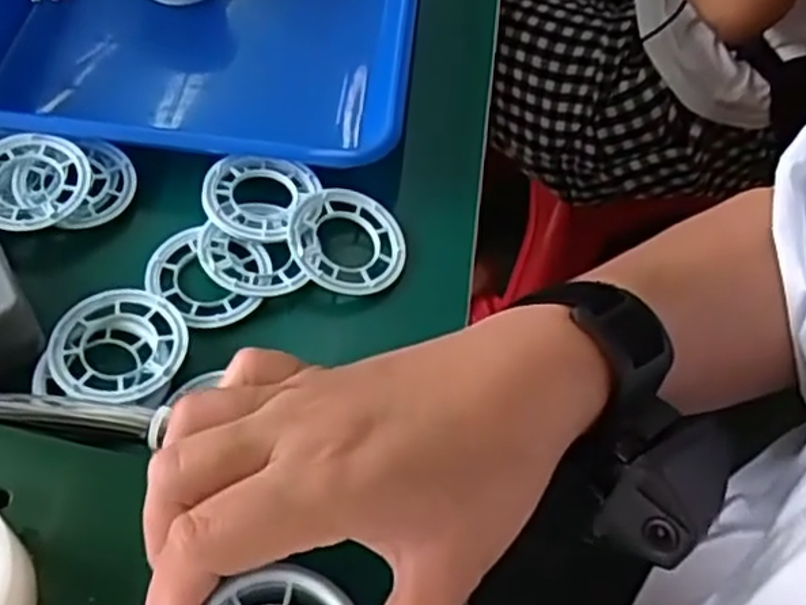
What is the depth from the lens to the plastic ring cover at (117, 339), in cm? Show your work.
Edge pixels: (46, 346), (188, 346)
Actual size parallel to the image plane ≈ 6.1 cm
Size in pixels = 188 − 46 = 142 px
Focal length ≈ 830 px
Depth = focal length × actual size ÷ size in pixels = 830 × 6.1 ÷ 142 = 35.7 cm
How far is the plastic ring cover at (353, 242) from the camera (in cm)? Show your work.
Edge pixels: (287, 242), (406, 243)
Actual size parallel to the image plane ≈ 5.7 cm
Size in pixels = √((406 − 287)² + (243 − 242)²) = 119 px
Depth = focal length × actual size ÷ size in pixels = 830 × 5.7 ÷ 119 = 39.8 cm
